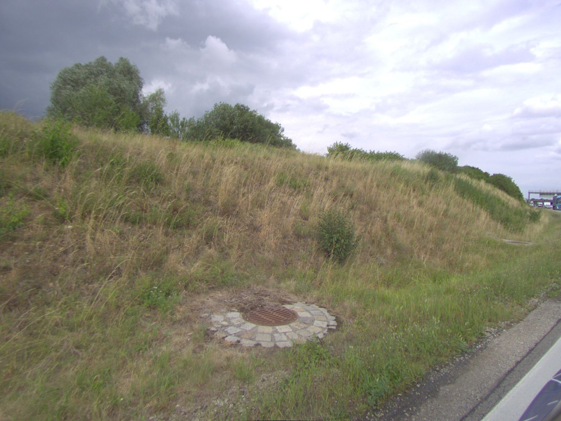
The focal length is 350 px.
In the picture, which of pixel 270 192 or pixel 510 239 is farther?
pixel 510 239

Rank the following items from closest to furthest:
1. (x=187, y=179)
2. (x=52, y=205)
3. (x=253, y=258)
(x=52, y=205) < (x=253, y=258) < (x=187, y=179)

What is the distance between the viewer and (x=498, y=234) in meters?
15.0

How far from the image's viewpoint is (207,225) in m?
6.93

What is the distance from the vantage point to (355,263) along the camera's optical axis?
8.12 metres

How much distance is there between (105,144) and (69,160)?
56.9 inches

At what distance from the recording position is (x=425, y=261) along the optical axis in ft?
31.1

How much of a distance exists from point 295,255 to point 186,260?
7.91 ft

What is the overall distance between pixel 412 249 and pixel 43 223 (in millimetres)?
9294

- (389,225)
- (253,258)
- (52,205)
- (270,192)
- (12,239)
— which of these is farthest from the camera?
(389,225)

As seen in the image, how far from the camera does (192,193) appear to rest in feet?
25.7

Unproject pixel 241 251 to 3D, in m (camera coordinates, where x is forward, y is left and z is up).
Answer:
(6.60, 0.73, -0.74)

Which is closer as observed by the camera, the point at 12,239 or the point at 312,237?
the point at 12,239

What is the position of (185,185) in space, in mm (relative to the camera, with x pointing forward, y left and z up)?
(7874, 2146, 539)

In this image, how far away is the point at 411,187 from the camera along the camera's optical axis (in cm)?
1699

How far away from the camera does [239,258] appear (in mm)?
6618

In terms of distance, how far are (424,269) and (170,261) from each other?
6.54 m

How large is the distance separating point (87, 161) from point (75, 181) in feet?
2.81

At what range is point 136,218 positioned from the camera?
641 cm

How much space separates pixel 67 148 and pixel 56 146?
0.88ft

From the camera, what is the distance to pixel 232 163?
9987 mm

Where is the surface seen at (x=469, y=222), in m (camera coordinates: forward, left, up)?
(16.43, -8.95, -0.54)

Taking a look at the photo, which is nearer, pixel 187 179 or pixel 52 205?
pixel 52 205
